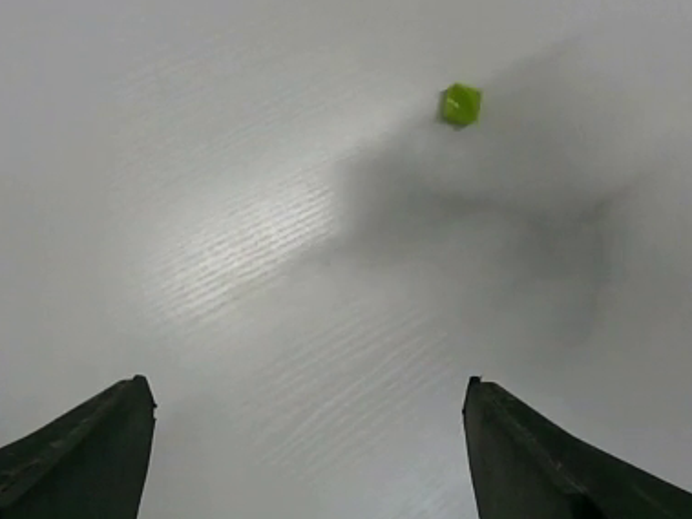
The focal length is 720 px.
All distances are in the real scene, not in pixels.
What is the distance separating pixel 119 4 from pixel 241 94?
66mm

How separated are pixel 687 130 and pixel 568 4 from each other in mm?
105

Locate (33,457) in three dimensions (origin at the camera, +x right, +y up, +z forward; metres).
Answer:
(-0.044, -0.028, 0.099)

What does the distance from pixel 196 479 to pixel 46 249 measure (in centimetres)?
12.0

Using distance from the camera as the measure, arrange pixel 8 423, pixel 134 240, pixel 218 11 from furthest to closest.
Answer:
pixel 218 11 > pixel 134 240 > pixel 8 423

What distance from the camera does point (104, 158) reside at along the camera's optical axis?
0.316 metres

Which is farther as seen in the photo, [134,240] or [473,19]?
[473,19]

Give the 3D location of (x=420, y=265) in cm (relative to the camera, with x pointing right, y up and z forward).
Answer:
(3.8, -0.4, 36.4)

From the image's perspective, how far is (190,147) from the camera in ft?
1.082

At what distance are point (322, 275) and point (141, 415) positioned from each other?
20.6 cm

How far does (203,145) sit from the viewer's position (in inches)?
13.07

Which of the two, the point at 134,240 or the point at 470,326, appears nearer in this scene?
the point at 134,240

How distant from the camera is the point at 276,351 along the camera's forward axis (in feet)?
1.094

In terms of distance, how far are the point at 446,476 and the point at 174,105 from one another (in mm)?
223

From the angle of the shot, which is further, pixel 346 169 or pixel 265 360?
pixel 346 169

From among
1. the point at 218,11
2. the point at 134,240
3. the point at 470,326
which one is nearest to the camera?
the point at 134,240

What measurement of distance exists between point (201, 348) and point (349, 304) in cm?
7.4

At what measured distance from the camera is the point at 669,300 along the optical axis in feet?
1.367

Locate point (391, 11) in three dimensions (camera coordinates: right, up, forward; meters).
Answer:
(0.023, 0.125, 0.372)

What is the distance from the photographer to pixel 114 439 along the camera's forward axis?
0.406 ft

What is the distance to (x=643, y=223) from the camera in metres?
0.415

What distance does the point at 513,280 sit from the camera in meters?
0.381

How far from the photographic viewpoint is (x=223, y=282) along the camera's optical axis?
328 mm
